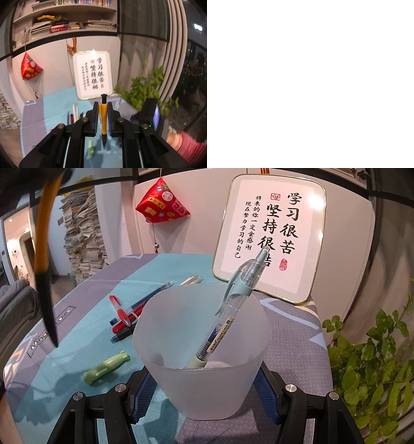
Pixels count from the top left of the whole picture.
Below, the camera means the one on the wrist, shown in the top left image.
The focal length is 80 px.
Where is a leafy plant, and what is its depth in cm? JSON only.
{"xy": [146, 89], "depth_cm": 62.4}
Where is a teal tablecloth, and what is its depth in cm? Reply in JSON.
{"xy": [55, 103], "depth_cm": 35.8}
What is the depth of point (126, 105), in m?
0.369
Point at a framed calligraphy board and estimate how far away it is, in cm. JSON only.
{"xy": [92, 75], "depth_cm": 38.9}
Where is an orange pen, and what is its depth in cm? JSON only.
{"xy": [103, 116], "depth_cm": 12.1}
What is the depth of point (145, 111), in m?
0.131
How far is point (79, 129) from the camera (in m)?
0.063
